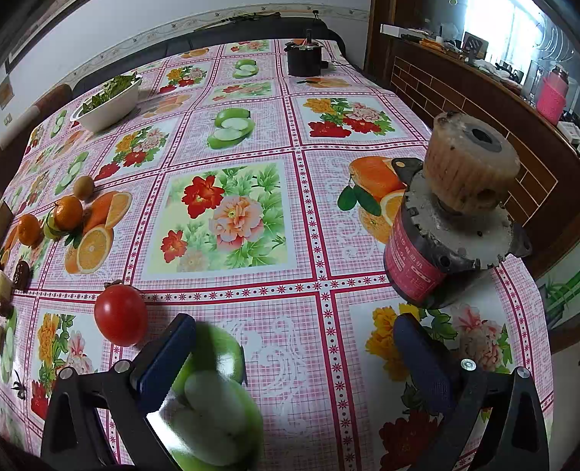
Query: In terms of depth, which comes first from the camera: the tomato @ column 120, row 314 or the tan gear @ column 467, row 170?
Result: tan gear
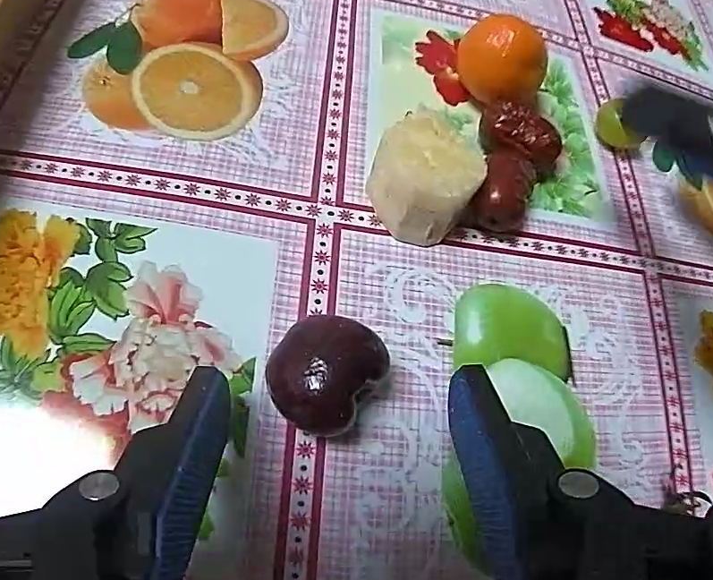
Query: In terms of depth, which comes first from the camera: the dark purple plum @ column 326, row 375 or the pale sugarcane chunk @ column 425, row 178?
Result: dark purple plum
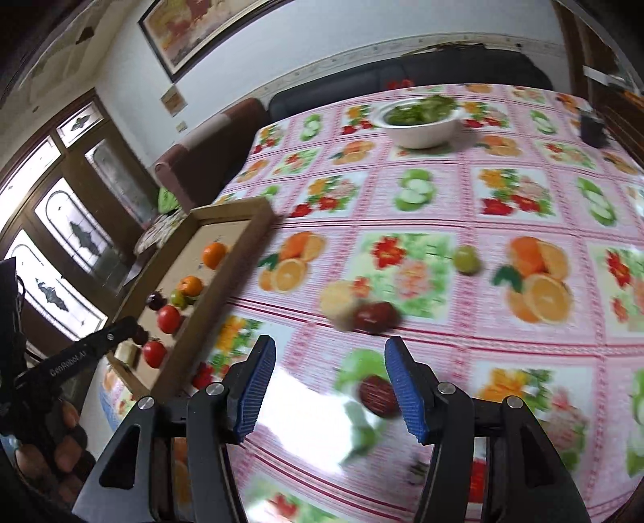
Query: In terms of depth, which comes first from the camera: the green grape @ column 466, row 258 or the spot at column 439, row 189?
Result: green grape @ column 466, row 258
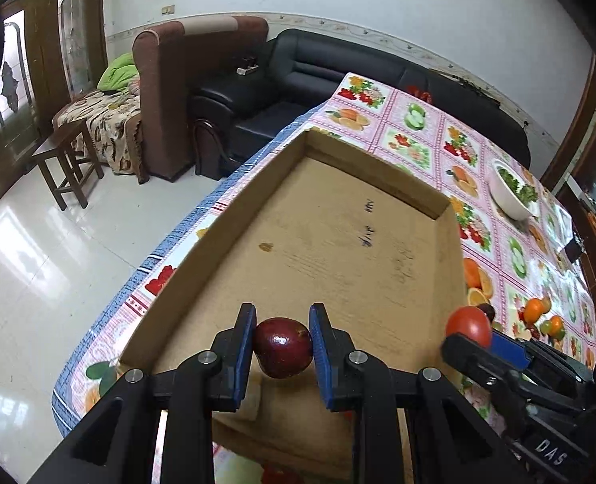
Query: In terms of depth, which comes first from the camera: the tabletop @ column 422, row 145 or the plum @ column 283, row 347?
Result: plum
